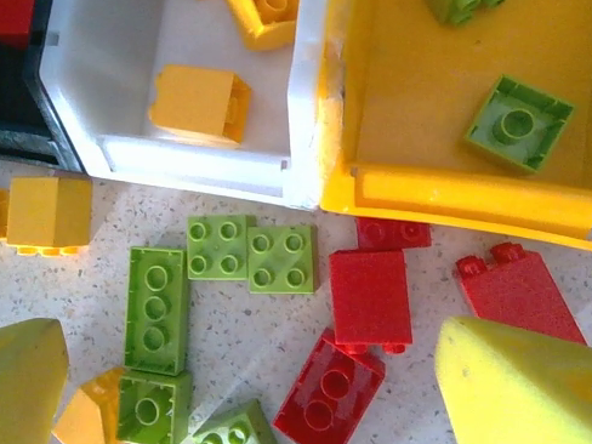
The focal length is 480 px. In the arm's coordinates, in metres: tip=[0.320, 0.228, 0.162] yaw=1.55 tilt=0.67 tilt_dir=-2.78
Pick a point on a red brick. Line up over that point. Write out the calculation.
Red brick: pixel (9, 10)
Going straight down, the gripper lands at: (328, 286)
Error right in the image ≈ -0.174 m
Error up in the image ≈ 0.150 m
Image right, in the arm's axes = (cos(yaw), sin(yaw)) = (cos(1.55), sin(1.55)) = (0.021, 1.000)
Image up, in the arm's axes = (-sin(yaw), cos(yaw)) = (-1.000, 0.021)
Move = error right · image right + error up · image up = -0.174 · (0.021, 1.000) + 0.150 · (-1.000, 0.021) = (-0.154, -0.171) m
Goal = tip + move = (0.320, 0.228) + (-0.154, -0.171) = (0.166, 0.057) m
Length of the move = √((-0.154)² + (-0.171)²) = 0.230 m
Lined up before moving (within 0.02 m)? 0.230 ≥ 0.02, so no
